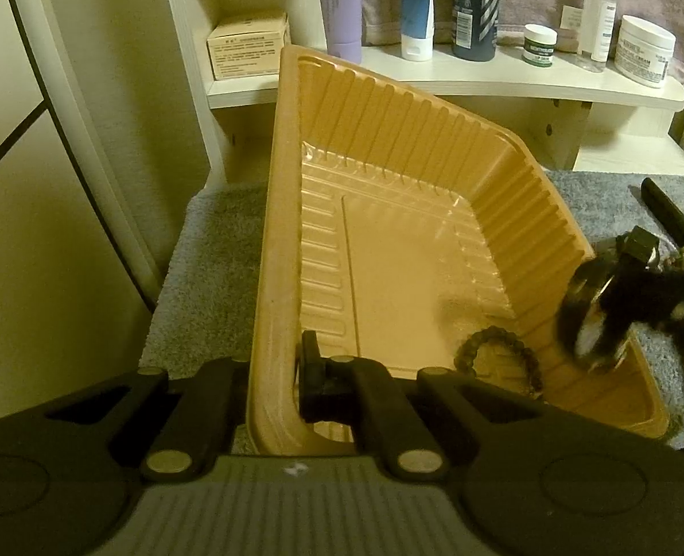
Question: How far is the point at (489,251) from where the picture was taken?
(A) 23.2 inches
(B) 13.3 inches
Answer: B

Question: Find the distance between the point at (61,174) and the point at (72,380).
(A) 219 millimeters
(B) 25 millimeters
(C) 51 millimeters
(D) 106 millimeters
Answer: A

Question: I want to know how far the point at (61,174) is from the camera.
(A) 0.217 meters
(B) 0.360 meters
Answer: B

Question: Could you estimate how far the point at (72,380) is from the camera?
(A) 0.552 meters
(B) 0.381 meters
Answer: B

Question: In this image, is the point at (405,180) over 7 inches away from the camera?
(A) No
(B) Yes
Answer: B

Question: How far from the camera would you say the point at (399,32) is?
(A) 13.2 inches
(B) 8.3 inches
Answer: A

